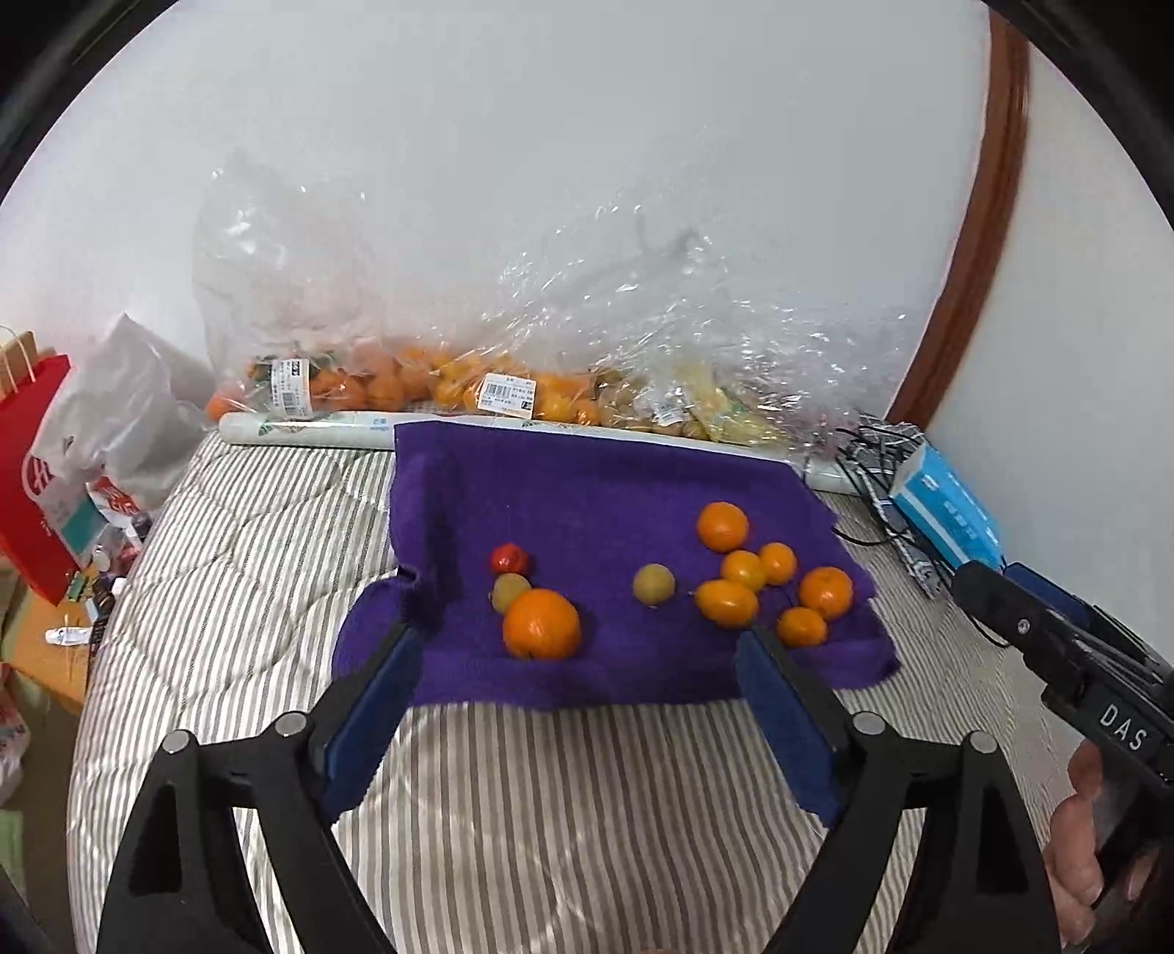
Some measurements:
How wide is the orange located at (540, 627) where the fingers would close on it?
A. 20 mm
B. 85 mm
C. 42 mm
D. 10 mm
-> C
